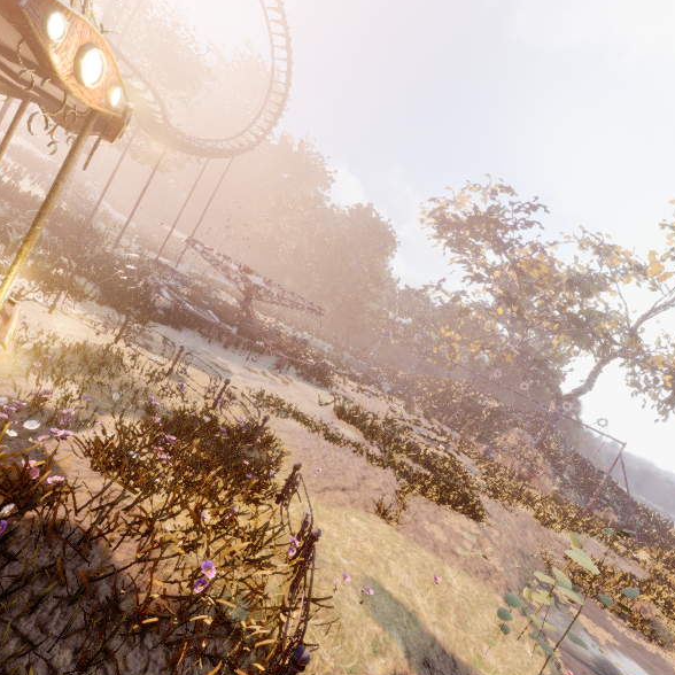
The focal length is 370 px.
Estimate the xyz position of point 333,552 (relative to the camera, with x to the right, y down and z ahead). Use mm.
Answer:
(-68, 3856, 6568)

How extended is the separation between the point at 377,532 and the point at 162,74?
39.7 meters

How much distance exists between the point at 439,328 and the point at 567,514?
59.3 meters

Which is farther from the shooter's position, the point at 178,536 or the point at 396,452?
the point at 396,452

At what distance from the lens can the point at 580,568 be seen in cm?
1419

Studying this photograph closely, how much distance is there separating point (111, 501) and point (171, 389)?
5378 millimetres

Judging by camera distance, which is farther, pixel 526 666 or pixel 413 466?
pixel 413 466

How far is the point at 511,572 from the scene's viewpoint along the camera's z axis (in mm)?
10158

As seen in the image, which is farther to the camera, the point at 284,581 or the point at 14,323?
the point at 14,323

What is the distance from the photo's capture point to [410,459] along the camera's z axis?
15924 mm

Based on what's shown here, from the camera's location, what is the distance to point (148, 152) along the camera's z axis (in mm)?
38401

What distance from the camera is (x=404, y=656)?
541 cm

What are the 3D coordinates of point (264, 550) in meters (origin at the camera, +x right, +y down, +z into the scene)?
(-1.05, 3.07, 5.30)

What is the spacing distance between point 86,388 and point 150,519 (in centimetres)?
528

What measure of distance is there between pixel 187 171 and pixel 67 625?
296 ft

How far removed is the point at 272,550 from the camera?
17.9 ft

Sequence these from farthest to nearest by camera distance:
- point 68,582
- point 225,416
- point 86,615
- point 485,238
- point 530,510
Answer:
point 485,238 → point 530,510 → point 225,416 → point 68,582 → point 86,615

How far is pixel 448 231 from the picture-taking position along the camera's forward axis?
41195mm

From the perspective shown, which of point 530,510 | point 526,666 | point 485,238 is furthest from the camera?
point 485,238

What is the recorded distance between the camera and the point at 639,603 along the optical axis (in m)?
12.9

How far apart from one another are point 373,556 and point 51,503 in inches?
217

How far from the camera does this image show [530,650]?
737 cm

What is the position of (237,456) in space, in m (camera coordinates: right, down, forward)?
(-2.13, 2.53, 7.83)
